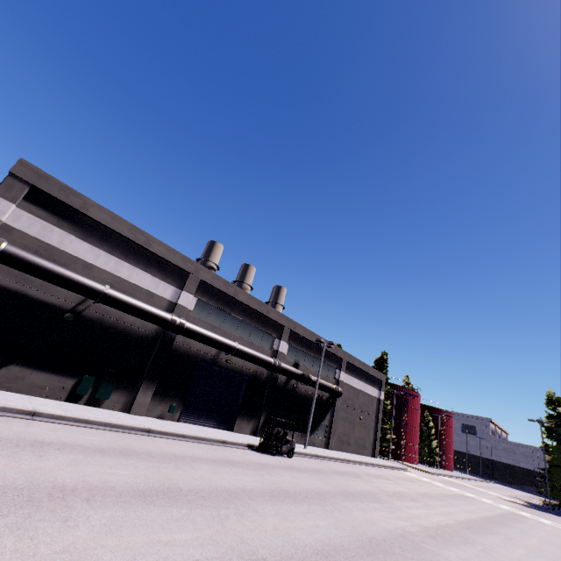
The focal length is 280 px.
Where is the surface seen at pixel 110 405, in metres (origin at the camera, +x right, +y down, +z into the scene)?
(-10.13, 7.46, 16.75)

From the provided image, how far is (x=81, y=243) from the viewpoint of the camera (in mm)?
16641

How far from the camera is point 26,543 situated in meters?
4.34

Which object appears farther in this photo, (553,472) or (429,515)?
(553,472)

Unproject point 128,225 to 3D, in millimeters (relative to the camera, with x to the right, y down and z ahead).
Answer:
(-9971, -3592, 18391)

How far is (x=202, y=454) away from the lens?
13430 mm

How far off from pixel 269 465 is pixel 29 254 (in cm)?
1647

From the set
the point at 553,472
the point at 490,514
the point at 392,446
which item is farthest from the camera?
the point at 392,446

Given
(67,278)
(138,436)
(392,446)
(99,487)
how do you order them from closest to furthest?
(99,487) → (138,436) → (67,278) → (392,446)

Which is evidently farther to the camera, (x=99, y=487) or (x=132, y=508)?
(x=99, y=487)

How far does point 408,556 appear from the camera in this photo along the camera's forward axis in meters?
8.08

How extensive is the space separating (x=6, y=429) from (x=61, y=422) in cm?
282

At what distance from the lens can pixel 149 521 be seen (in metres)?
6.02

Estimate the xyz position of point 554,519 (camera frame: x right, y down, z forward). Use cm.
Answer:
(2684, 2340, 2748)

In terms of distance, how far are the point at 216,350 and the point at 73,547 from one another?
704 inches

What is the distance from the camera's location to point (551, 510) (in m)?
33.8

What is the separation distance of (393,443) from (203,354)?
43369mm

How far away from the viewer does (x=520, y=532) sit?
16156mm

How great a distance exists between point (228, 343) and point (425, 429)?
5966 centimetres

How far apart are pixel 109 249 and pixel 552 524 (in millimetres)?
40585

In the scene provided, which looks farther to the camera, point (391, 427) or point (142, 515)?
point (391, 427)

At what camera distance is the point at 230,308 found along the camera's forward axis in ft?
77.9

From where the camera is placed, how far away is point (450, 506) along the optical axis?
1844 centimetres
